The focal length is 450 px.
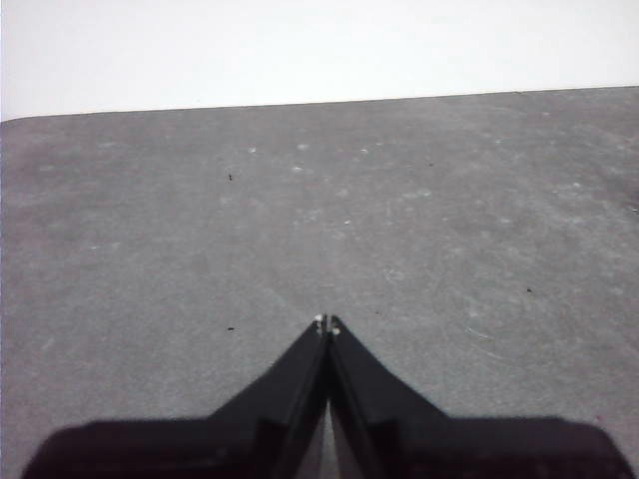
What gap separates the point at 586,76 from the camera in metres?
0.833

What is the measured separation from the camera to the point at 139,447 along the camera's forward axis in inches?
2.09

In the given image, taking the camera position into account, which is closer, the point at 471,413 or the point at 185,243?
the point at 471,413

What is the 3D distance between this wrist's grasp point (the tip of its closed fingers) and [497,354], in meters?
0.193

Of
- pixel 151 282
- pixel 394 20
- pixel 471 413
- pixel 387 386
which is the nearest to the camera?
pixel 387 386

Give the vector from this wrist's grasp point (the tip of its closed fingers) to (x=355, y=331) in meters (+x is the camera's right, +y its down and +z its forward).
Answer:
(0.019, 0.034, 0.170)

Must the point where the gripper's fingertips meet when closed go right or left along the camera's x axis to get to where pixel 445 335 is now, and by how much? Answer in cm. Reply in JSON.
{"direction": "right", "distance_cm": 7.9}

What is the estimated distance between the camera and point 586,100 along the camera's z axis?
781mm

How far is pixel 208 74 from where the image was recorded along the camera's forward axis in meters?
0.705

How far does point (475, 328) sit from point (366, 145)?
1.143ft

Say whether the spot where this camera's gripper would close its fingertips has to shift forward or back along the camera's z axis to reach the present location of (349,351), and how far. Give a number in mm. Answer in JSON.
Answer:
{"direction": "back", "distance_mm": 27}

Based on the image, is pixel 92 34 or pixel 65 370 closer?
pixel 65 370

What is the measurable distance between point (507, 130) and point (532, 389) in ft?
1.563

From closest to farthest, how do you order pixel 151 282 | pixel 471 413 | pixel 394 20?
pixel 471 413, pixel 151 282, pixel 394 20

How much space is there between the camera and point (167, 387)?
263mm

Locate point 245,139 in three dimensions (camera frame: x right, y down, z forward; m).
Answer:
(-0.111, -0.137, 0.614)

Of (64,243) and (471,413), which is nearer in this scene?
(471,413)

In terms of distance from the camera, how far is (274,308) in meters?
0.321

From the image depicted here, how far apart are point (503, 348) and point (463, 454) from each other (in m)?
0.261

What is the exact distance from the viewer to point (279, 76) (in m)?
0.729

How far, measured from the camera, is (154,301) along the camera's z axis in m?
0.327

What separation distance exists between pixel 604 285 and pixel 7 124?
2.521 feet

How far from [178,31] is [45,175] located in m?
0.298

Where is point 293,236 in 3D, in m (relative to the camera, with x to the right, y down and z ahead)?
(-0.030, -0.004, 0.405)

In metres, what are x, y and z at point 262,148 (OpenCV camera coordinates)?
(-0.084, -0.119, 0.586)

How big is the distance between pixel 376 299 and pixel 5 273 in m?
0.288

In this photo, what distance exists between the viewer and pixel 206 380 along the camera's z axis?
268 millimetres
